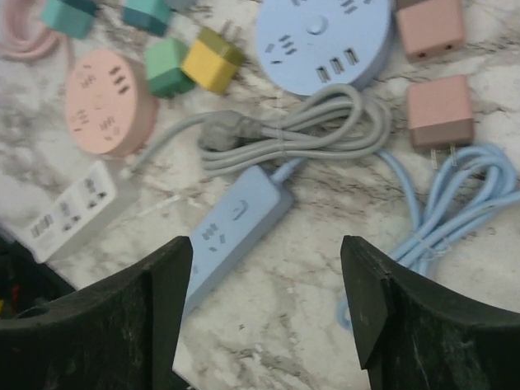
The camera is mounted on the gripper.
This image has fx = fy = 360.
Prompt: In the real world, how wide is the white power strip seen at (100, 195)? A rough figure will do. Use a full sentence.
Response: The breadth of the white power strip seen at (100, 195) is about 0.06 meters.

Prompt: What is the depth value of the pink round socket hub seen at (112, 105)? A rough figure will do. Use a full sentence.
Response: The depth of the pink round socket hub seen at (112, 105) is 0.36 meters.

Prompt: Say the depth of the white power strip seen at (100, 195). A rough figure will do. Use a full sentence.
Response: Measured from the camera, the white power strip seen at (100, 195) is 0.37 meters away.

